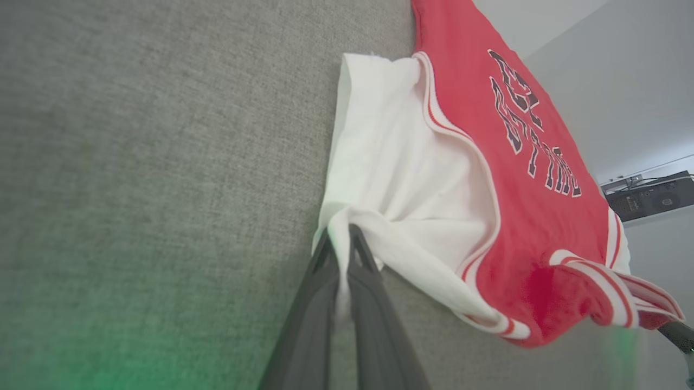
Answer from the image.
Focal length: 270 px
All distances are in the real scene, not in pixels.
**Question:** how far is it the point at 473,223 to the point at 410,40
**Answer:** I'd say 0.123m.

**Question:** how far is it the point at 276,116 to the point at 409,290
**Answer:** I'd say 0.089m.

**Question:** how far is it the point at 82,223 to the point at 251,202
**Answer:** I'd say 0.042m.

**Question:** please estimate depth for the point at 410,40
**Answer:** Approximately 0.169m.

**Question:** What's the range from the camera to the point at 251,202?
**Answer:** The depth is 0.085m.

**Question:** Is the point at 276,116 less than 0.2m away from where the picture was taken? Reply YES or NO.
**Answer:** YES.

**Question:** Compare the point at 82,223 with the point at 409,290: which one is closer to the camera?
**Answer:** That's the point at 82,223.

